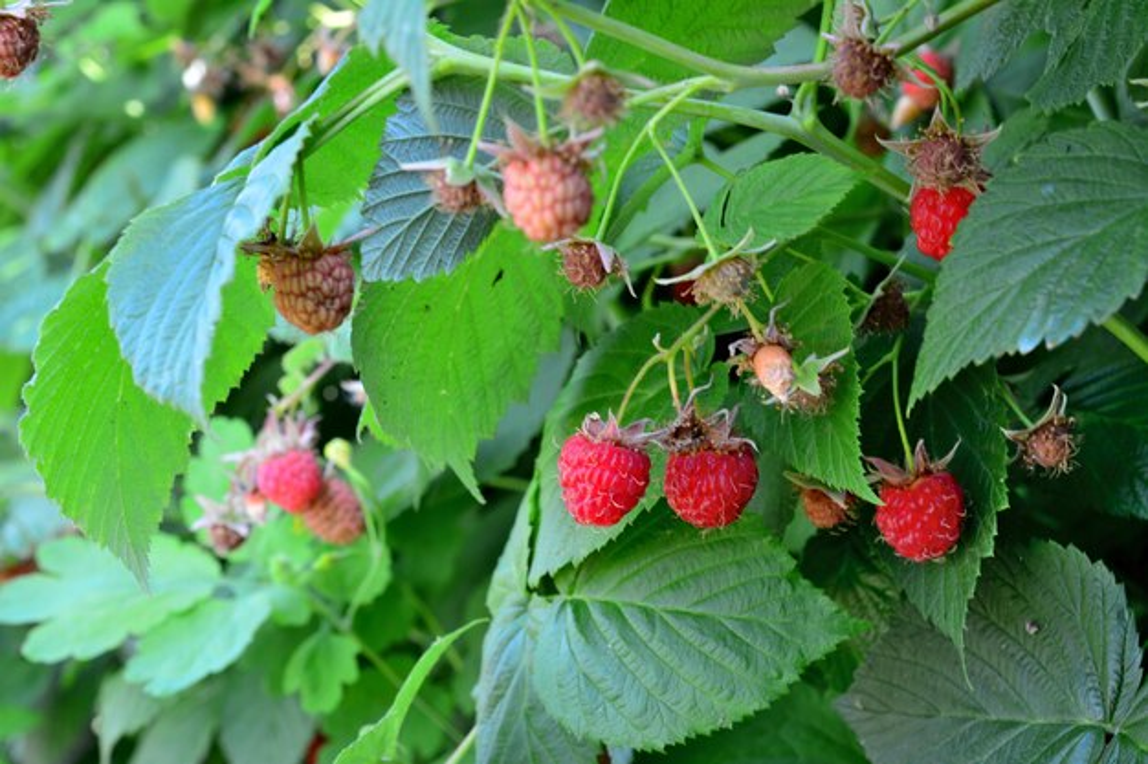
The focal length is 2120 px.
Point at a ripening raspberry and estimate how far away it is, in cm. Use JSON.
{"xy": [604, 471], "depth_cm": 42.7}
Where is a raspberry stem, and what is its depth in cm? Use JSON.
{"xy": [639, 143], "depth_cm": 43.1}
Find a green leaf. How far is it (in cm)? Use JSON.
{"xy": [679, 633], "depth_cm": 47.4}
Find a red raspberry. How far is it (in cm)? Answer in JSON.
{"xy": [919, 508], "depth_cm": 43.9}
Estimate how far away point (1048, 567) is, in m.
0.467
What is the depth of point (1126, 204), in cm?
41.5
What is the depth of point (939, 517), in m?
0.437
